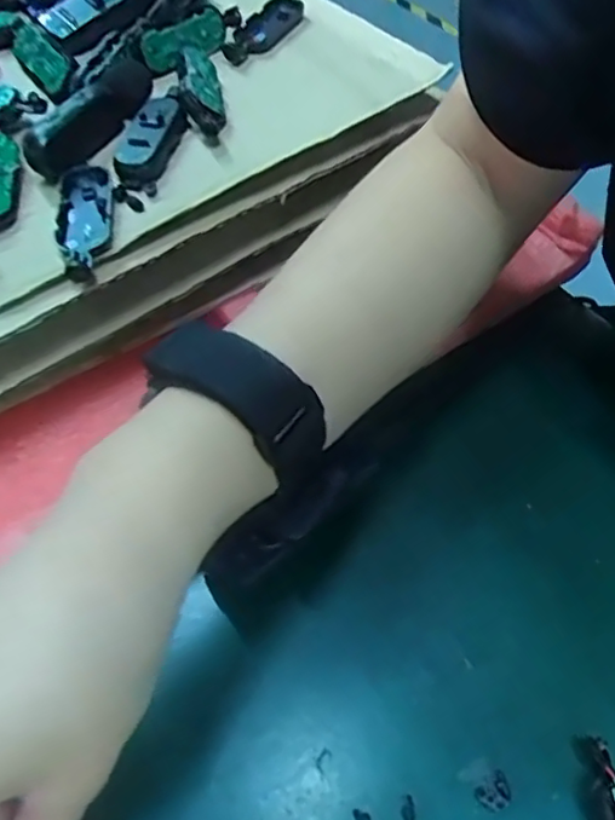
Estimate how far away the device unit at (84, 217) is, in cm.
26.7
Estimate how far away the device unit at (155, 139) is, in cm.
28.9
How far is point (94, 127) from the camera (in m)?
0.28
